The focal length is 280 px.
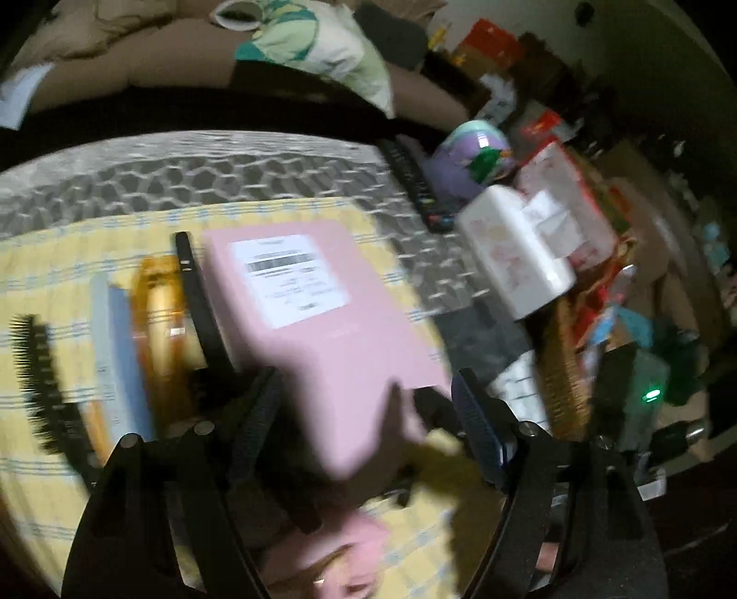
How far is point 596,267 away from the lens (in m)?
0.290

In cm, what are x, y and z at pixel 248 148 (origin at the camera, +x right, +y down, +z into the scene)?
(-13.6, -17.1, 27.6)

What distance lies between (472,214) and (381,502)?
33.5 centimetres

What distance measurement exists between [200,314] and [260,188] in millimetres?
163

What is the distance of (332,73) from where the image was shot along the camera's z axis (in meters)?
0.554

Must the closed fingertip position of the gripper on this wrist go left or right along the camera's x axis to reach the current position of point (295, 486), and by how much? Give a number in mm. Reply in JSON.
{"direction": "left", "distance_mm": 38}

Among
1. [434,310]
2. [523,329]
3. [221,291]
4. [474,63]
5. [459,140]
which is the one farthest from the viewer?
[474,63]

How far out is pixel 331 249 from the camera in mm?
199

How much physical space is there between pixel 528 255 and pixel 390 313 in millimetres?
209

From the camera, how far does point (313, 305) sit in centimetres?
16.2

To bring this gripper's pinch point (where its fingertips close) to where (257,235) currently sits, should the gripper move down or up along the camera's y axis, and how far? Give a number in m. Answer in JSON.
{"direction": "up", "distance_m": 0.072}

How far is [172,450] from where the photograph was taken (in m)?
0.061

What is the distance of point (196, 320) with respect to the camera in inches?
5.63

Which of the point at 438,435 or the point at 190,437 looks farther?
the point at 438,435

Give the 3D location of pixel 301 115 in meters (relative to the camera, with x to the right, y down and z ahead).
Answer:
(-0.186, -0.515, 0.674)

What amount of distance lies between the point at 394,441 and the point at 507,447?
0.287 feet

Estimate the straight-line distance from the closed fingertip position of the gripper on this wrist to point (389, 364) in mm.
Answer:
44

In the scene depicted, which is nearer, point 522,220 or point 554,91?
point 522,220

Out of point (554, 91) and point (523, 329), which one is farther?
point (554, 91)

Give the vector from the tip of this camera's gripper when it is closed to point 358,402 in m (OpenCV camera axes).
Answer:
(-0.004, 0.021, 0.012)

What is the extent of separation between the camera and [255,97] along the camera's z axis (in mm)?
564

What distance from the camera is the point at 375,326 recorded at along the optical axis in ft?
0.598

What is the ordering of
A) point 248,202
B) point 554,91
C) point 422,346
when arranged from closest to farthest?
point 422,346 → point 248,202 → point 554,91

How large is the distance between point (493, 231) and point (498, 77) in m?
1.725

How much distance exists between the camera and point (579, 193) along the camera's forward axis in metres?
0.293

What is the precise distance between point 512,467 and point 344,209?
274 millimetres

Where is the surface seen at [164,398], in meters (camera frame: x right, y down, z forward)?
(-0.114, 0.057, 0.123)
